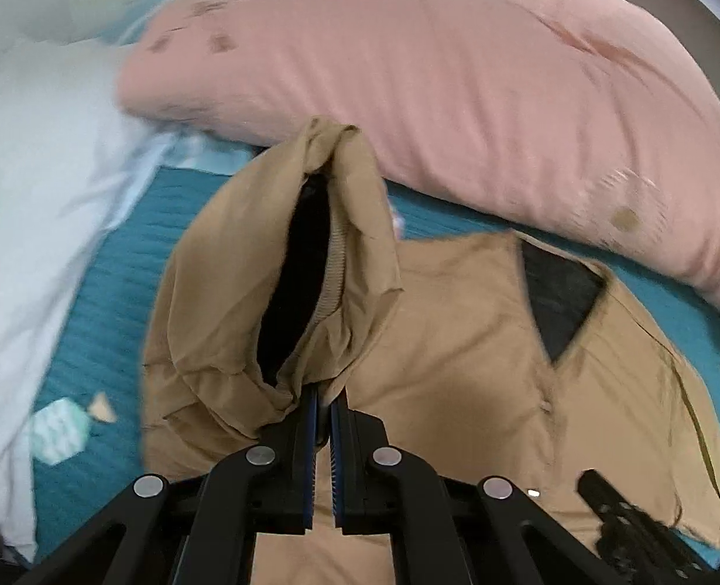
Which one is farther, camera-wise: the spot at pixel (x=514, y=267) or the large pink duvet seen at (x=439, y=64)? Tell me briefly. Answer: The spot at pixel (x=514, y=267), by depth.
Give me the depth of the spot at pixel (x=607, y=142). Report lengths in inches. Tell me briefly. Answer: 10.3 inches from the camera.
The spot at pixel (x=85, y=36): how much farther than the spot at pixel (x=459, y=282) (inches)? Tell me briefly. Answer: The spot at pixel (x=85, y=36) is 2.7 inches farther back.
The spot at pixel (x=167, y=153) to the large pink duvet seen at (x=439, y=64), how far (inches)? Tell me briefly. Answer: It comes to 13.0 inches.
Can you estimate how far the spot at pixel (x=85, y=36) is from the spot at pixel (x=459, y=282) (inches)? Tell me briefly. Answer: Estimated: 30.8 inches.
dist the spot at pixel (x=607, y=142) to the spot at pixel (x=514, y=267) (inches)? Tell me briefly. Answer: Somewhere around 6.4 inches.
Find the distance between the spot at pixel (x=167, y=153) and the camera. Report lengths in inches. Tell me briefly. Answer: Approximately 14.7 inches.
Please determine how far apart the spot at pixel (x=232, y=10) and the spot at pixel (x=129, y=238) are. Report lengths in inches. Tell me briefly. Answer: They're about 10.6 inches apart.
